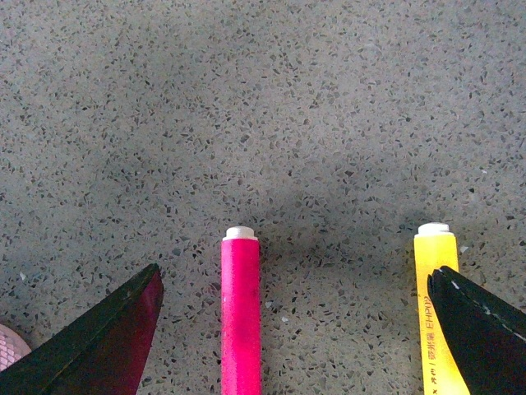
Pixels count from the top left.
How far away is the pink pen at (240,246) from the hand's fingertips (centimetres)? The pink pen at (240,246) is 3.5 cm away.
